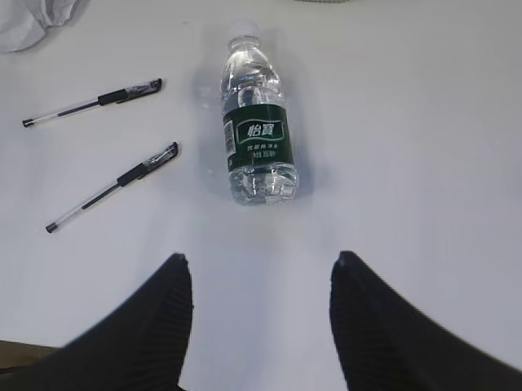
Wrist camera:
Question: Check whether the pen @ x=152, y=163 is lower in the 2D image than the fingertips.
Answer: No.

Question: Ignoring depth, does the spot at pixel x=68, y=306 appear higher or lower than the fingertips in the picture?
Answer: Lower.

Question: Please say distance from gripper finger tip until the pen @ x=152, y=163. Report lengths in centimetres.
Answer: Approx. 30.0 centimetres.

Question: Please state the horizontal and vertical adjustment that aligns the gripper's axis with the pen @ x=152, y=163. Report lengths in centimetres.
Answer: 10.0 centimetres left; 7.6 centimetres down.

